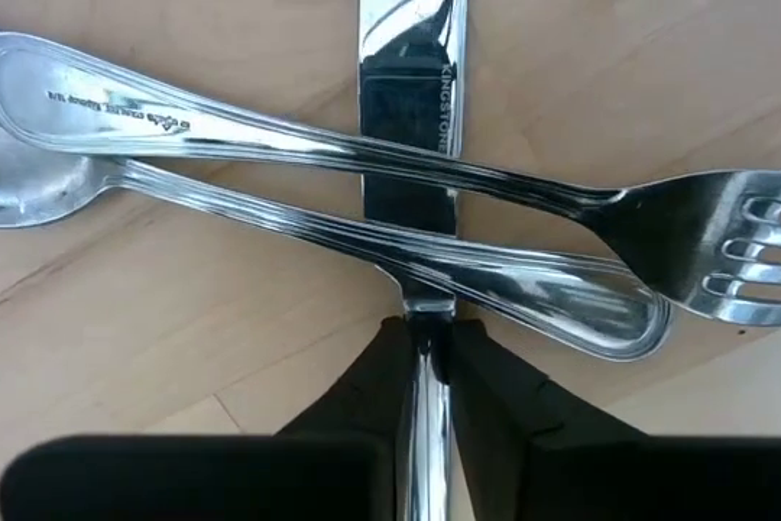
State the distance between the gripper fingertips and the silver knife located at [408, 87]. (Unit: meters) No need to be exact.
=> Around 0.06 meters to the silver knife located at [408, 87].
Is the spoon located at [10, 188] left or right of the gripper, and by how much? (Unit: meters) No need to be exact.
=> That's 0.08 meters to the left.
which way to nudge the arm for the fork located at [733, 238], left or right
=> Right, that's it.
